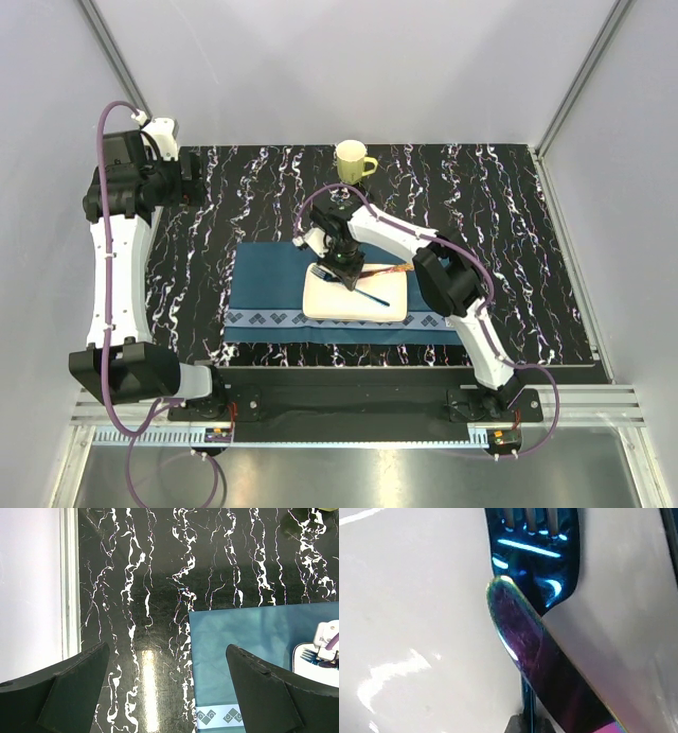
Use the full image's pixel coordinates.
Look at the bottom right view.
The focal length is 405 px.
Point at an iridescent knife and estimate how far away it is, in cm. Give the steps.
Pixel: (563, 699)
Opposite edges: (548, 711), (586, 683)
Size in pixels = sqrt((586 - 548)^2 + (711 - 683)^2) = 47 px
Real size ≈ 1.4 cm
Distance from the camera = focal length * real size / size in pixels = 405 * 1.4 / 47 = 12.1 cm
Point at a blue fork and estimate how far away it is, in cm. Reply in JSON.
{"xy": [538, 562], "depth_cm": 10.5}
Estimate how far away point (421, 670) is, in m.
0.136
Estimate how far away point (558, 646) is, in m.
0.114
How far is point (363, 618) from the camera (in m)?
0.121
